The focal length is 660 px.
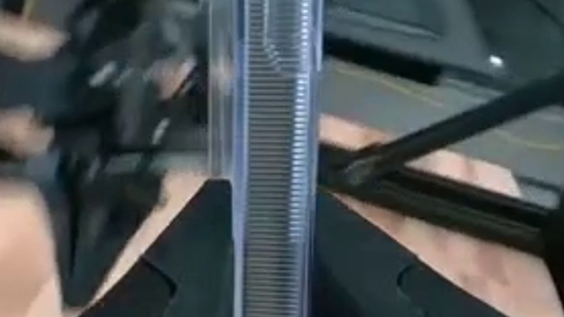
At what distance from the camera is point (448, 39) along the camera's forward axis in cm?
108.6

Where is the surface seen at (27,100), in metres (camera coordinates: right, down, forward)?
(-0.131, -0.029, 0.324)

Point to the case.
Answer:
(255, 27)

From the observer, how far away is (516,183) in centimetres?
82.4

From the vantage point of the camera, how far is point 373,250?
8.0cm

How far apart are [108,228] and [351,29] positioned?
2.395 feet

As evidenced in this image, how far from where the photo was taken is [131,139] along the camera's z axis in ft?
1.156

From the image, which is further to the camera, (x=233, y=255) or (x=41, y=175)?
(x=41, y=175)

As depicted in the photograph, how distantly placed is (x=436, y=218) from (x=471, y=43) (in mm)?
465

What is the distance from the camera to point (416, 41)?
41.15 inches

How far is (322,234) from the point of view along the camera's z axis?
86mm

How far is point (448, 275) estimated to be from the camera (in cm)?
66.1

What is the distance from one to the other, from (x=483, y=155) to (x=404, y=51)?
9.19 inches

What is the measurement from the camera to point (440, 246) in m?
0.698

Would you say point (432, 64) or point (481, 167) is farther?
point (432, 64)

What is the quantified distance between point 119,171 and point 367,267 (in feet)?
0.965

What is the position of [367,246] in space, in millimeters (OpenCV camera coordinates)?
(10, 10, 82)
